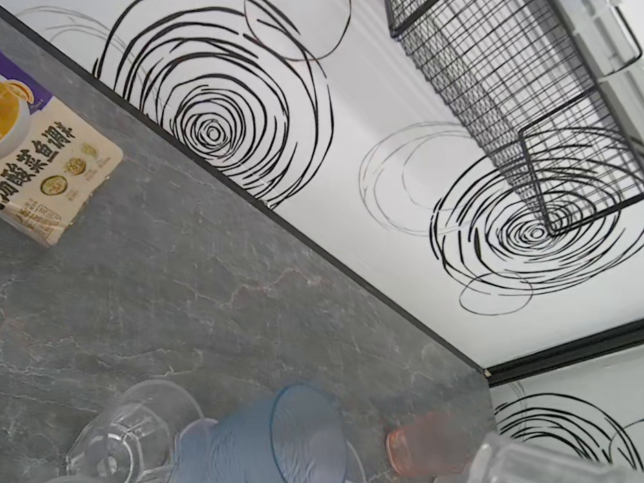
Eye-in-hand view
distance camera to the surface at 472,159: 665 millimeters
distance camera to the surface at 401,269: 815 millimeters
distance camera to the surface at 92,303: 403 millimeters
distance camera to the surface at 379,335: 749 millimeters
distance camera to the surface at 596,439: 866 millimeters
distance camera to the surface at 410,481: 652 millimeters
camera depth of the surface at 576,424: 897 millimeters
